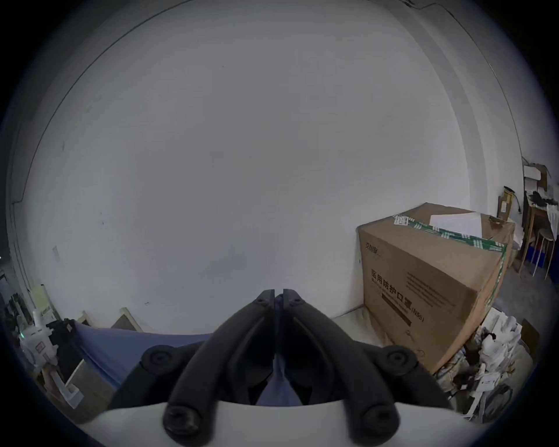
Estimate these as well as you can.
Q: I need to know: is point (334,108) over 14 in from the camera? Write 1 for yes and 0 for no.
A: 1
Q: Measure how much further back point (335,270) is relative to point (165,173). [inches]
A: 6.6
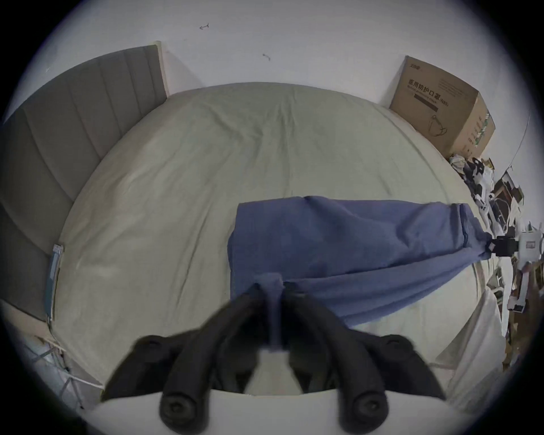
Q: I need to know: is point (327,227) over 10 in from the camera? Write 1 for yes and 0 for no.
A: 0
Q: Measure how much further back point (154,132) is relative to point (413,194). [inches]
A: 3.2
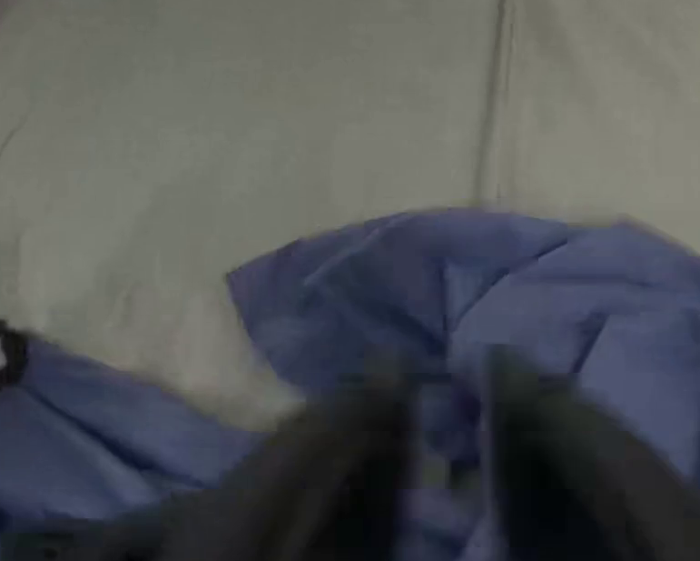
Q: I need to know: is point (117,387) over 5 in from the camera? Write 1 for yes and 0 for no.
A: 1
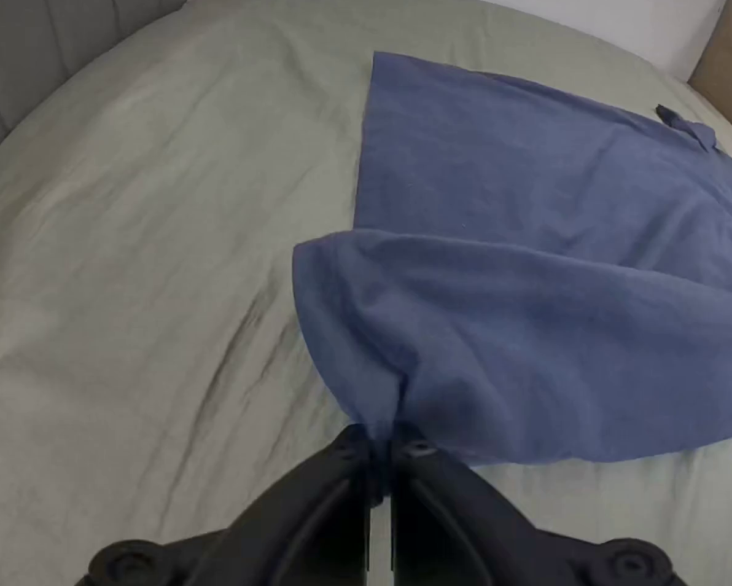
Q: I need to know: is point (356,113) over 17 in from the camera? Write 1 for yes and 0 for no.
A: 0
